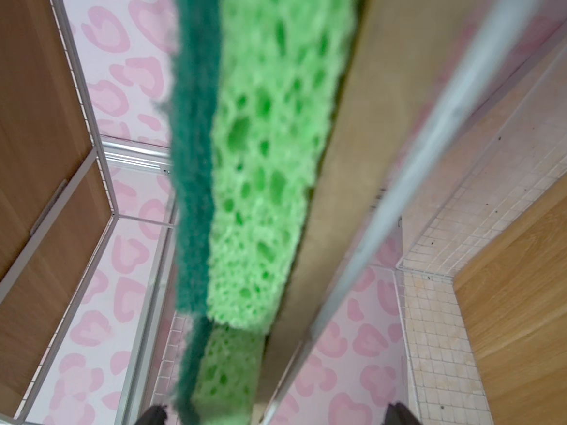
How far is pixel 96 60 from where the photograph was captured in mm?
453

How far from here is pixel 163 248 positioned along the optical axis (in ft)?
1.729

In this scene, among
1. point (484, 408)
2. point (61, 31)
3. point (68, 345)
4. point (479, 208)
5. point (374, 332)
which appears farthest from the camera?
point (374, 332)

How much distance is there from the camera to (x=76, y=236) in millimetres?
277

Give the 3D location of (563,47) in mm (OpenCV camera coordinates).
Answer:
(258, -141, 319)

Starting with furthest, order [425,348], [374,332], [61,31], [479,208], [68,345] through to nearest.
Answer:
[374,332] > [68,345] > [425,348] > [479,208] > [61,31]

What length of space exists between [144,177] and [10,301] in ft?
1.391

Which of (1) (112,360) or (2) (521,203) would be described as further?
(1) (112,360)

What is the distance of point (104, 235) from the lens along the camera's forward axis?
331 millimetres

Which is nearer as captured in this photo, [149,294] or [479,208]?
[479,208]

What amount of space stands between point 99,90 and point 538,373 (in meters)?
0.614

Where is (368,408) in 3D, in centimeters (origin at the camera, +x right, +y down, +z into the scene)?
(13.8, 30.2, 51.5)

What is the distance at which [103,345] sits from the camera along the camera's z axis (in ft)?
1.598

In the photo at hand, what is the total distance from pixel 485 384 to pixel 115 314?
509mm

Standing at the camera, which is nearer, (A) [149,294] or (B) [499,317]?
(B) [499,317]

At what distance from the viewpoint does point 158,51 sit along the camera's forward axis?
42.9 cm

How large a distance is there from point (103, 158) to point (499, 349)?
0.404m

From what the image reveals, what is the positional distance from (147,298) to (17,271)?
0.305 meters

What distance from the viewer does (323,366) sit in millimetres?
529

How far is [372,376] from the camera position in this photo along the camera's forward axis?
535 mm

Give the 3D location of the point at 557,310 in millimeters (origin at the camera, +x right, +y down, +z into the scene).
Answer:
(214, 73, 257)

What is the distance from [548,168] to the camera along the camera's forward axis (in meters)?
0.300

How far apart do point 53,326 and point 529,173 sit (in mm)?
450
